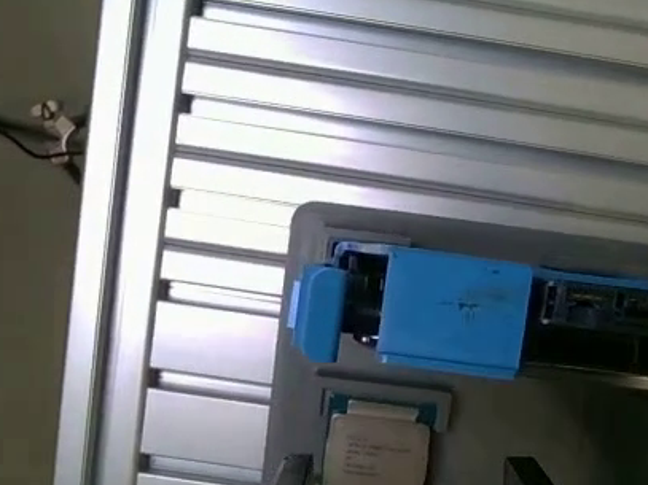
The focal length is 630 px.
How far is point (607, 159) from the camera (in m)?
0.26
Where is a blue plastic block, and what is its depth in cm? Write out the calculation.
Pixel: (452, 309)
Edge pixels: (382, 303), (524, 323)
Span in the image = √((524 − 382)² + (323 − 303)²) = 143 px
True span ≈ 2.5 cm
Depth = focal length × true span ÷ span in the image = 630 × 2.5 ÷ 143 = 11.0 cm
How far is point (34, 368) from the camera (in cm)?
109.2
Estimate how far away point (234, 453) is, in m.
0.27
